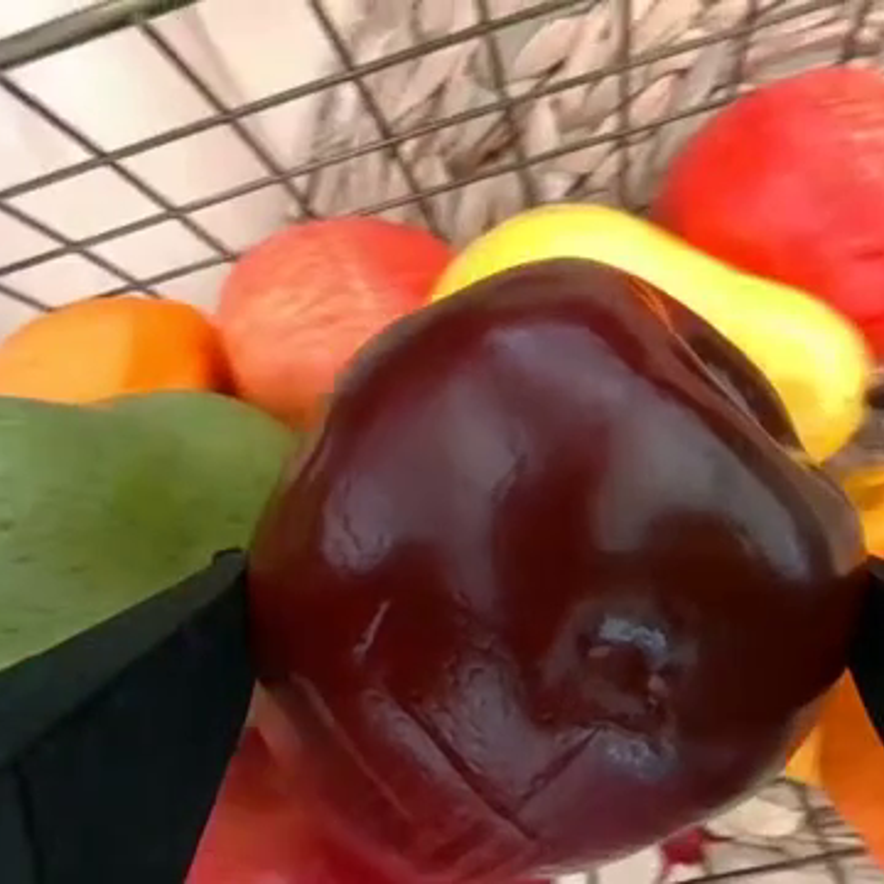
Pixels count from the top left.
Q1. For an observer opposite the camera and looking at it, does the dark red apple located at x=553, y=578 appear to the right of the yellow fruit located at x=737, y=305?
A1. yes

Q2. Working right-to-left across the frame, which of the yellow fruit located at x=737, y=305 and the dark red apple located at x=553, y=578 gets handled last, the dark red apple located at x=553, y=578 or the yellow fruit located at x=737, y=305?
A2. the dark red apple

